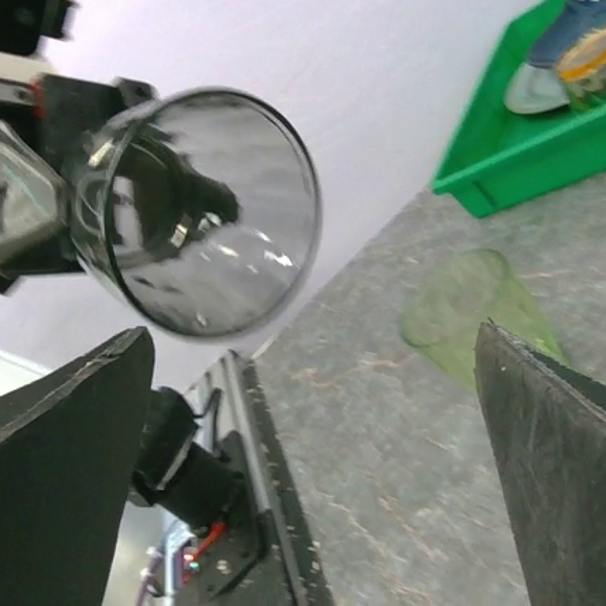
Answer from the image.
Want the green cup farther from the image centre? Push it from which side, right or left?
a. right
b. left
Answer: b
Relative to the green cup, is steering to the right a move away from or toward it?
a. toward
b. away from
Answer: a
